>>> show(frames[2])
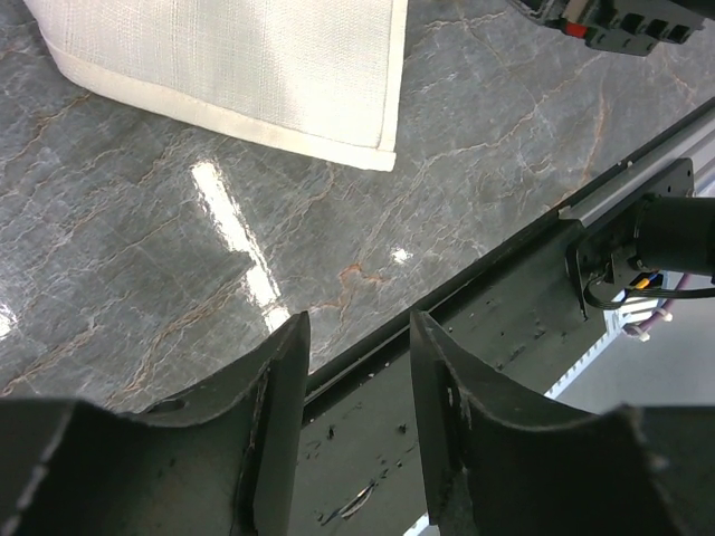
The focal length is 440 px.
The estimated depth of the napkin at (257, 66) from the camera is 0.19 m.
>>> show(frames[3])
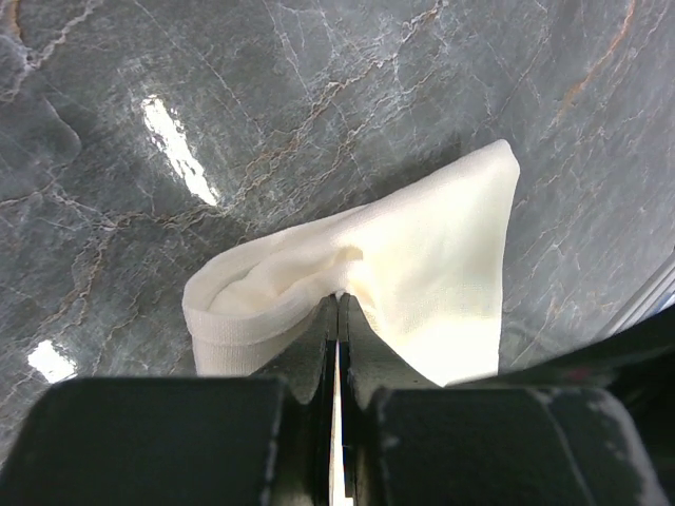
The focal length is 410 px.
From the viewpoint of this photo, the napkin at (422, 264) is 0.20 m away.
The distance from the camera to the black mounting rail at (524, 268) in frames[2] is 0.31 m.
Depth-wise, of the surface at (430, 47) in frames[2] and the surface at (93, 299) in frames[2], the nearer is the surface at (93, 299) in frames[2].
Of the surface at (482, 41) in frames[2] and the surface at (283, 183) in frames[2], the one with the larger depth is the surface at (482, 41) in frames[2].
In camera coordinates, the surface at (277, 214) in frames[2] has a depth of 0.21 m.
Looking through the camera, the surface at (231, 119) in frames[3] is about 0.13 m away.
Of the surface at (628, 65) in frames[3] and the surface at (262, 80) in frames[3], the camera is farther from the surface at (628, 65) in frames[3].
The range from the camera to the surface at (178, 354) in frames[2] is 0.19 m.
